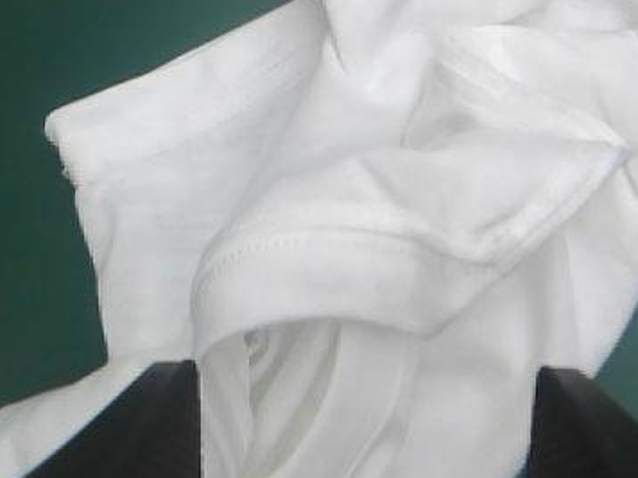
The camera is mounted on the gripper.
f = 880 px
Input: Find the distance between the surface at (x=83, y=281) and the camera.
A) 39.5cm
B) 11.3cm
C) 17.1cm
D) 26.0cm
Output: D) 26.0cm
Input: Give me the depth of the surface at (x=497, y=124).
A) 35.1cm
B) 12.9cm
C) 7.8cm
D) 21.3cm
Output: D) 21.3cm
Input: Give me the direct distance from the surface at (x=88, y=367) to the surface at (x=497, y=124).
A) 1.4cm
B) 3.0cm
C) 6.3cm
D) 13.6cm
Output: D) 13.6cm
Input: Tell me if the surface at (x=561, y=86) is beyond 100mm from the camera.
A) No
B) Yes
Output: B) Yes
